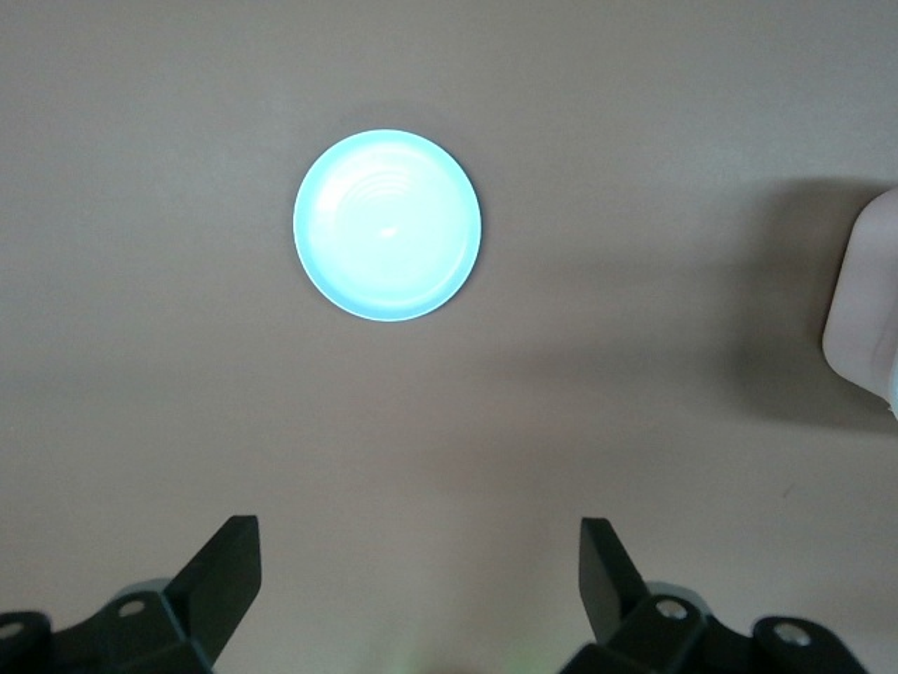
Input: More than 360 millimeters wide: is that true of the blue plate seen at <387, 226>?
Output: no
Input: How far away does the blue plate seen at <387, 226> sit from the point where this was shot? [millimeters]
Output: roughly 550 millimeters
